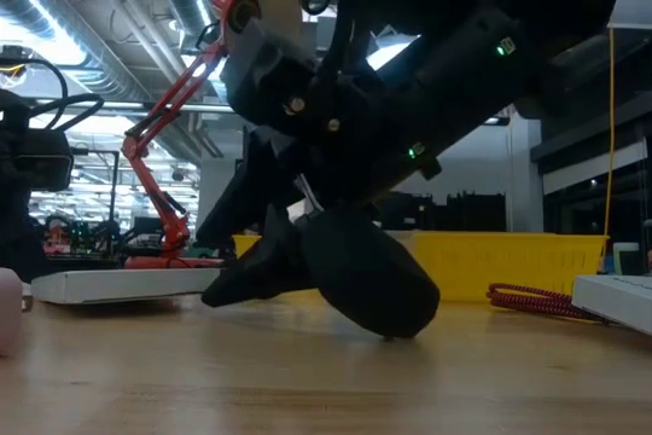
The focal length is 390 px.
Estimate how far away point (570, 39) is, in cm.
20.9
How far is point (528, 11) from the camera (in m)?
0.206
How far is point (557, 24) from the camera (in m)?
0.205
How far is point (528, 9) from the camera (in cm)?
20.6
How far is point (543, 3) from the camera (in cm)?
20.3
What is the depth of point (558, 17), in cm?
20.6
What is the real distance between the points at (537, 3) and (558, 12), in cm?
1.5
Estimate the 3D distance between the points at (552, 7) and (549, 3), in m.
0.003
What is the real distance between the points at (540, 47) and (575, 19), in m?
0.020
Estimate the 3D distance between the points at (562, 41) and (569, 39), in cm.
0.3
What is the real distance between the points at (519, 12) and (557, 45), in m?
0.028
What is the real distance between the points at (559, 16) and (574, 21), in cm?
1.1
